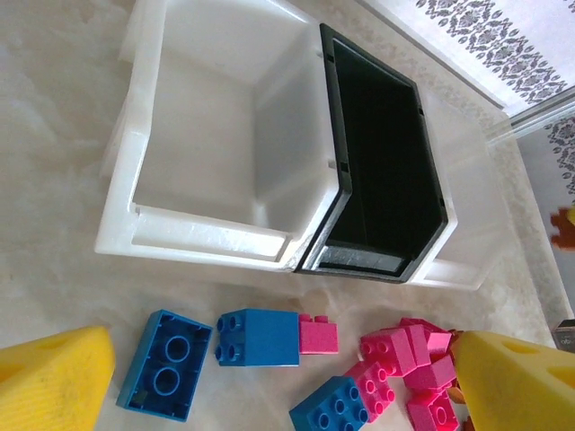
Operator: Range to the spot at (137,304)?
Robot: 20.0 cm
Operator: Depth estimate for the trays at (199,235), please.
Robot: 19.3 cm
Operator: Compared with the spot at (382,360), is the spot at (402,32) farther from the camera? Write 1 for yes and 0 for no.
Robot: 1
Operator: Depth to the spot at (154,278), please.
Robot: 21.0 cm
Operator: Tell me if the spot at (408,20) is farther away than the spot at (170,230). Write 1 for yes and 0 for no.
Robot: 1
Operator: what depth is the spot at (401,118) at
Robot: 32.3 cm
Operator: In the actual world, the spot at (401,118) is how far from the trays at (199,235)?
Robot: 22.6 cm
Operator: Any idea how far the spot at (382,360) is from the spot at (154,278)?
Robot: 18.1 cm
